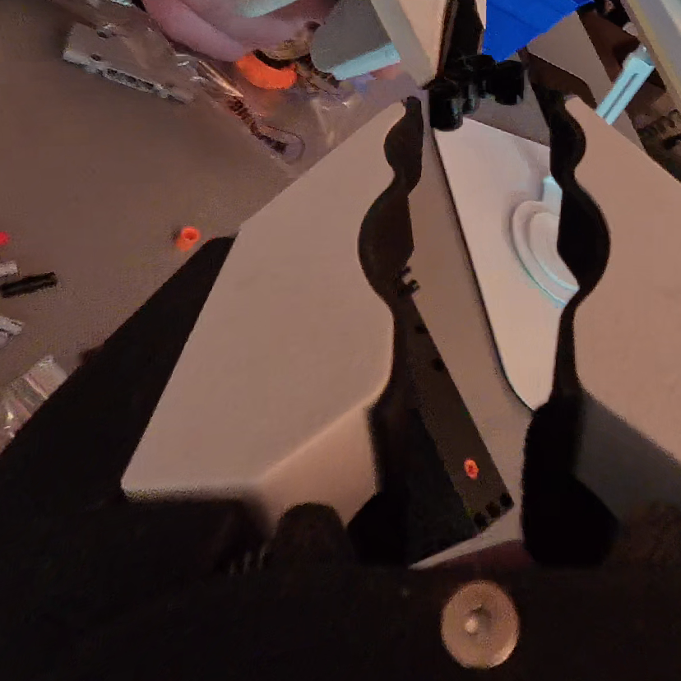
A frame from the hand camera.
Estimate the camera's range to the spot at (663, 478). [centimetres] Just the number. 6.6
What's the distance to the spot at (189, 189) from the camera position in centimetres? Just the number. 32.0
Tell me the distance from the viewpoint to the spot at (269, 35). [centimetres] Just the number. 22.8
What distance separates the spot at (20, 271) from the camera in centimetres? Just the number. 27.0
Measure how far the spot at (663, 478) and the spot at (269, 35) are from each other. [centimetres] Just the number. 21.2
How far do you reckon the spot at (20, 271) is from the spot at (189, 189) in centimetres? Just the number. 7.9
